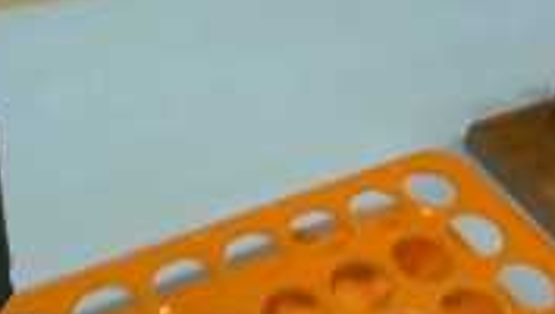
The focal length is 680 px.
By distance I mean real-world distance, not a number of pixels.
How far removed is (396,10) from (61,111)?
8.26 inches

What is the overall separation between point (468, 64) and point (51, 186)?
0.230 metres

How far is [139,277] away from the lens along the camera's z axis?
192 mm

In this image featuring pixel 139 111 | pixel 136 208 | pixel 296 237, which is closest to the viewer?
pixel 296 237

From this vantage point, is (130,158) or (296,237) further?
(130,158)

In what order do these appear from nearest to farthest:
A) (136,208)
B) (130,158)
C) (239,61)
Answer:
(136,208) < (130,158) < (239,61)

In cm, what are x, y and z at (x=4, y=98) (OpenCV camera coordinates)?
(-12.9, -2.8, 31.9)

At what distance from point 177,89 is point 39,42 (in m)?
0.082

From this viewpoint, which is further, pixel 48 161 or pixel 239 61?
pixel 239 61

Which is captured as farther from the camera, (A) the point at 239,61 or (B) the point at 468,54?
(B) the point at 468,54

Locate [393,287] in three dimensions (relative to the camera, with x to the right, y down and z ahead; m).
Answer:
(0.033, 0.037, 0.198)

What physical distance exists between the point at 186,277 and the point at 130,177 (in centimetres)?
9.7

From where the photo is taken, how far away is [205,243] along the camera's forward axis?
0.203 m

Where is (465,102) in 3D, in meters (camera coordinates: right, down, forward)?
(0.097, -0.028, 0.350)

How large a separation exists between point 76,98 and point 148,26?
7.2 centimetres

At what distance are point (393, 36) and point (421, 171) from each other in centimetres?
17.2

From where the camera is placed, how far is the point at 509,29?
0.410 metres

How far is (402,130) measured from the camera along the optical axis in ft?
1.083

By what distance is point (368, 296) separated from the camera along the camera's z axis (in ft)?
0.653

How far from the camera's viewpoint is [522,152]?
30.1 cm

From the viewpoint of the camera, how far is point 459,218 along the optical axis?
0.770ft

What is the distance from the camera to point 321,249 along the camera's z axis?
0.681ft

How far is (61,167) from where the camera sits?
290 mm
